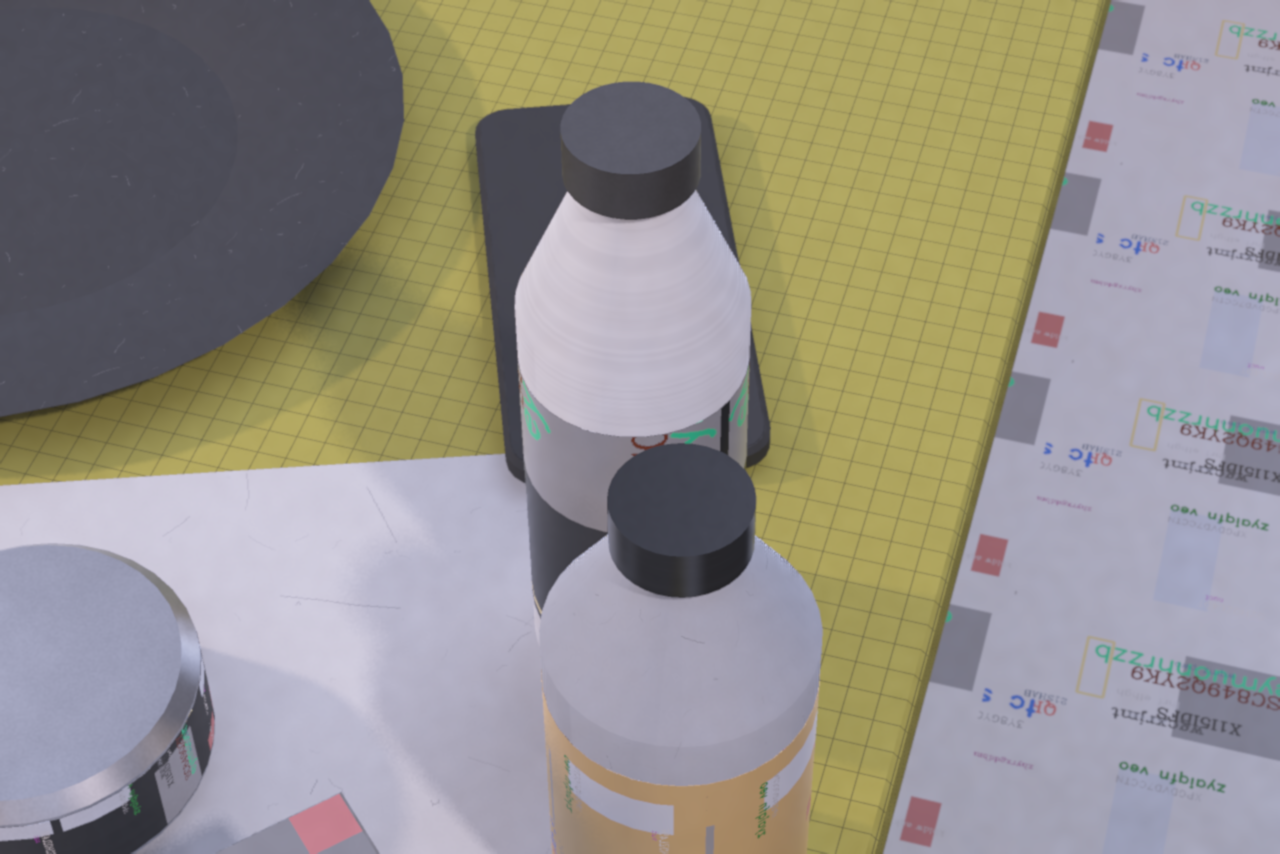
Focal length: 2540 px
Between the point at x=27, y=388 and the bottle seen at x=680, y=672, the greater distance from the camera belongs to the point at x=27, y=388.
Between the point at x=1014, y=540 and the point at x=594, y=761, the greater distance from the camera belongs to the point at x=1014, y=540.
Between the point at x=1021, y=704 and the point at x=225, y=740, the greater distance from the camera belongs to the point at x=1021, y=704.
The picture puts the point at x=265, y=714 at a depth of 64.8 cm.
